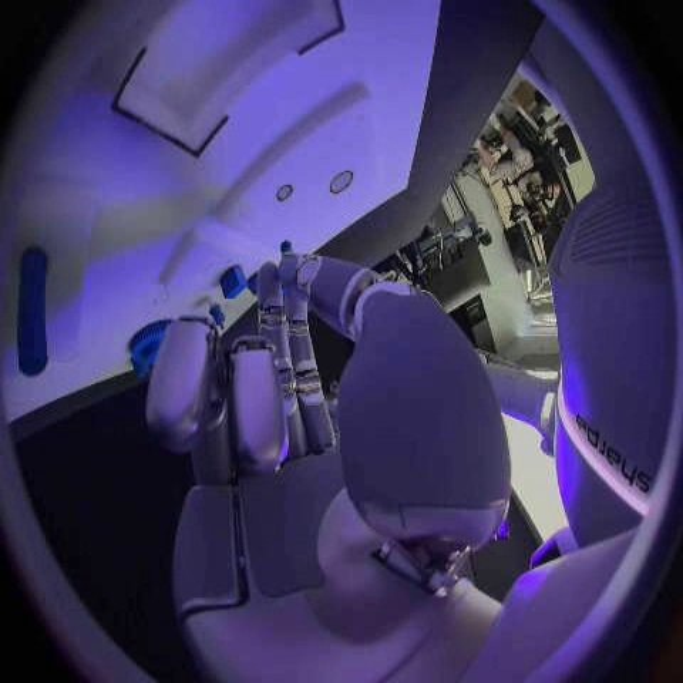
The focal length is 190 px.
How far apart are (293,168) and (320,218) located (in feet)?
0.25

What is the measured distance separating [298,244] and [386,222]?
17.9 centimetres

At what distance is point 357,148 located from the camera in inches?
4.36

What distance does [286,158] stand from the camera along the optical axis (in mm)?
90

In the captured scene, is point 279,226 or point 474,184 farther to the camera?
point 474,184

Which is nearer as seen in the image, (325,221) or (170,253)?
(170,253)

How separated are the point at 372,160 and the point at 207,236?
13.6cm

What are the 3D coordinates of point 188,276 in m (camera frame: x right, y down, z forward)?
(-0.118, -0.041, 0.123)

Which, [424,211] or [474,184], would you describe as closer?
[424,211]

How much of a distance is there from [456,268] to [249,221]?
1.46 meters

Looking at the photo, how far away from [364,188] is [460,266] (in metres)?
1.37

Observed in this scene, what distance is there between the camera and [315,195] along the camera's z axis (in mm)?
135

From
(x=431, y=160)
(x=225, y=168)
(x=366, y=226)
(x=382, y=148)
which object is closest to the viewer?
(x=225, y=168)

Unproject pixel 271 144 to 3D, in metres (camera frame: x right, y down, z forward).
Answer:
(-0.035, -0.084, 0.078)

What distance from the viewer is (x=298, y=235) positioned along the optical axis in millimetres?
179

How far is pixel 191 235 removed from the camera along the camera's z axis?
0.10 m

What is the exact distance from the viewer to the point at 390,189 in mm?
194

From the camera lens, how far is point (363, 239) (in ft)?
1.04

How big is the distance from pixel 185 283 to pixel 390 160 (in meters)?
0.20

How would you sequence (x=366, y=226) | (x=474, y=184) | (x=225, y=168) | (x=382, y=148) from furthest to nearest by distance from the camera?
(x=474, y=184) → (x=366, y=226) → (x=382, y=148) → (x=225, y=168)

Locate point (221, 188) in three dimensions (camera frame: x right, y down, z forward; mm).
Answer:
(-65, -69, 84)

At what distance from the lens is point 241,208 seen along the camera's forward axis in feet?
0.34

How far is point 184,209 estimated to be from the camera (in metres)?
0.08
